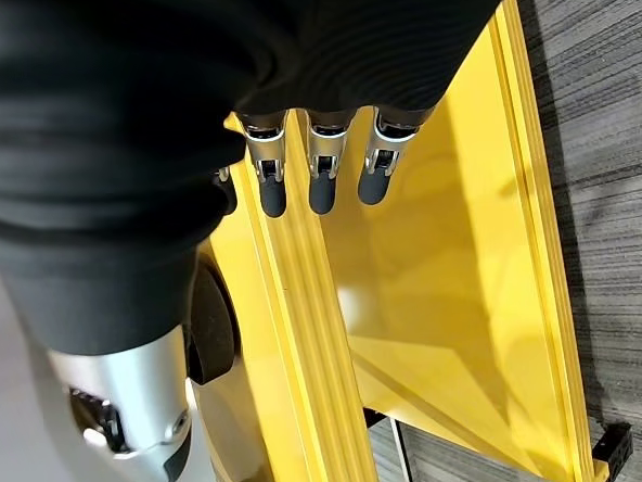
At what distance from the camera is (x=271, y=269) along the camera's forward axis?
0.198 m

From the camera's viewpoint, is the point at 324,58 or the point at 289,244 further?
the point at 289,244

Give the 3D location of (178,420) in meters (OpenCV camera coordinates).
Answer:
(-0.036, 0.046, 0.083)

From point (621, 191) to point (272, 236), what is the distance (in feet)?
1.692

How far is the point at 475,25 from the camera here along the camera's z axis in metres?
0.070

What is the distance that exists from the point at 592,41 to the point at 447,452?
2.804ft

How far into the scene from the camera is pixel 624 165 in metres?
0.472

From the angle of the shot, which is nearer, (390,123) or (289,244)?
(390,123)

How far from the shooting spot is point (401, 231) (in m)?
0.542

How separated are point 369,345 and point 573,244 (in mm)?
376

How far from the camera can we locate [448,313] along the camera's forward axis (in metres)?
0.500

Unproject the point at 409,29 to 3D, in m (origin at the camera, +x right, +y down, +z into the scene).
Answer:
(0.016, -0.038, 0.066)

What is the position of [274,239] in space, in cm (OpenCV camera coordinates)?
(-2.6, -0.1, 19.3)

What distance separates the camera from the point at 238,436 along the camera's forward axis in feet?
1.117

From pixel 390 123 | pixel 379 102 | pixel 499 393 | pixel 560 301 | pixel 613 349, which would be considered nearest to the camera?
pixel 379 102

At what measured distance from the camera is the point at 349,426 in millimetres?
208

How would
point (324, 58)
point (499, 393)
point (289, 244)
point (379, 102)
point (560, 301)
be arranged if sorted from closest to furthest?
point (324, 58)
point (379, 102)
point (289, 244)
point (560, 301)
point (499, 393)

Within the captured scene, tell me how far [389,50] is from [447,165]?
0.414 metres

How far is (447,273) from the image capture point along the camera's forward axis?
0.488m

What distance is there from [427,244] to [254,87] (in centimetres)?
47.6

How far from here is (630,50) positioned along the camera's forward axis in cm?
44.6

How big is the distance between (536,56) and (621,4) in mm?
105

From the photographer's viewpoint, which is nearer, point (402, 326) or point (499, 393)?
point (499, 393)
